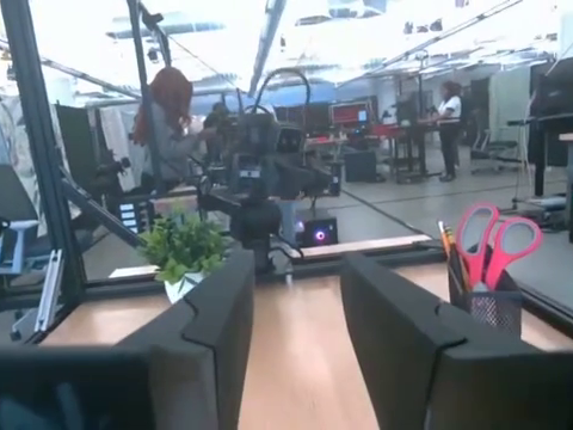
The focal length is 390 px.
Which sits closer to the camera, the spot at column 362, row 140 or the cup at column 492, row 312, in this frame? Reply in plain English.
Of the spot at column 362, row 140 and the cup at column 492, row 312, nearest the camera position is the cup at column 492, row 312.

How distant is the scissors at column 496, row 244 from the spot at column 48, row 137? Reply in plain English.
The direct distance between the spot at column 48, row 137 and the scissors at column 496, row 244 works out to 0.72 m.

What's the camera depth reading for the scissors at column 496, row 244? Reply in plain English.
As far as I can tell, the scissors at column 496, row 244 are 0.45 m from the camera.

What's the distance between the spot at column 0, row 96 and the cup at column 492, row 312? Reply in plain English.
Going straight from the spot at column 0, row 96 to the cup at column 492, row 312 covers 3.95 m.

